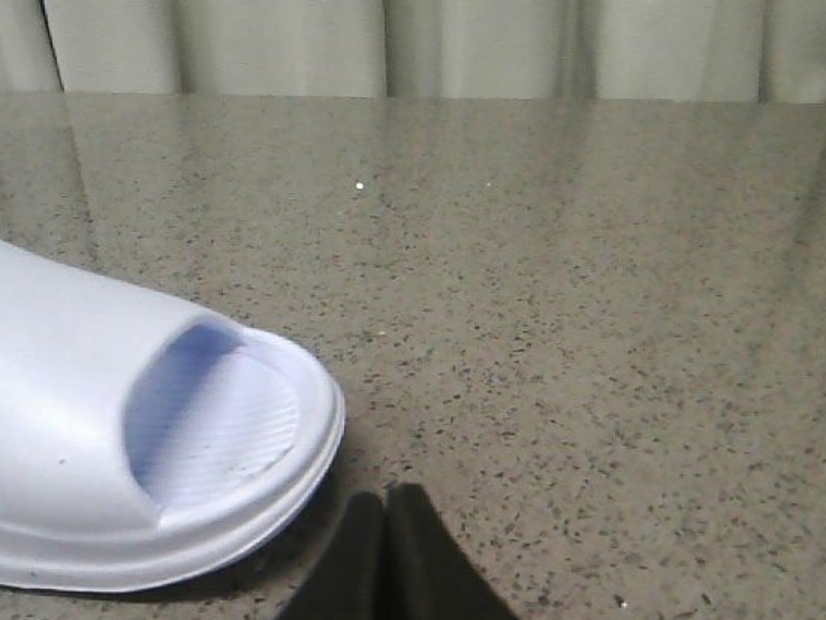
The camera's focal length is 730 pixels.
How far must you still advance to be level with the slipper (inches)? The slipper lies ahead of the gripper tips, along the gripper axis, by 1.9 inches.
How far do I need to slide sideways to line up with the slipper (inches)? The lateral offset of the slipper from the gripper fingertips is 2.8 inches left.
